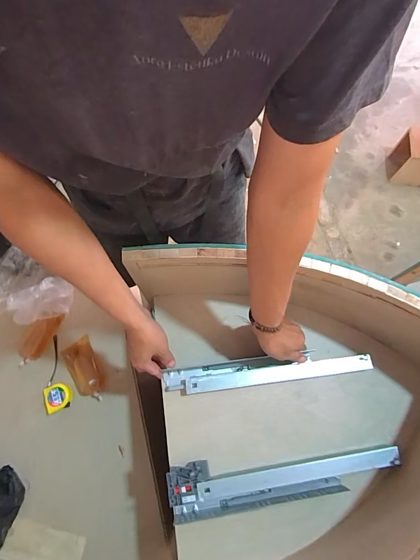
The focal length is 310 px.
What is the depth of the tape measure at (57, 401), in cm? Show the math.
Edge pixels: (56, 383), (56, 412)
Physical size ≈ 7.9 cm
Size in pixels = 412 − 383 = 29 px
Distance = focal length × physical size ÷ size in pixels = 310 × 7.9 ÷ 29 = 84.4 cm
